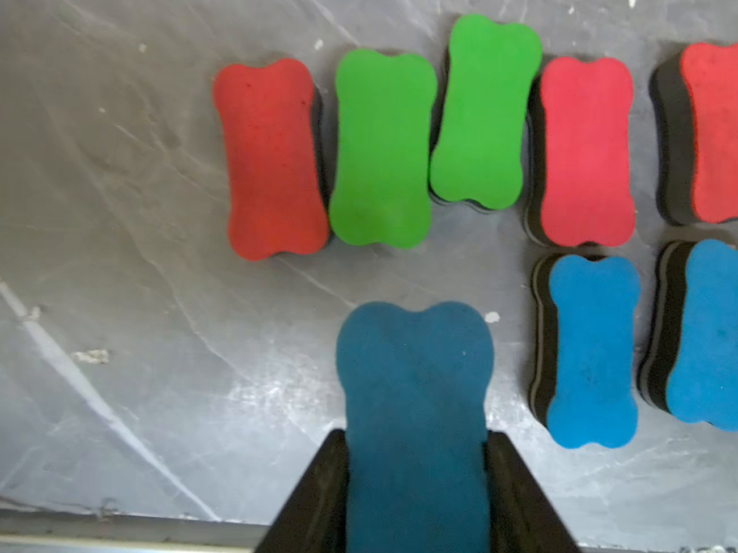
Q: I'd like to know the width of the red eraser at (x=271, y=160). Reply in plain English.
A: Maybe 3.3 centimeters.
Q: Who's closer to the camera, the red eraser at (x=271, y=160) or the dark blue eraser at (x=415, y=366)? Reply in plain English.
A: The closer one is the dark blue eraser.
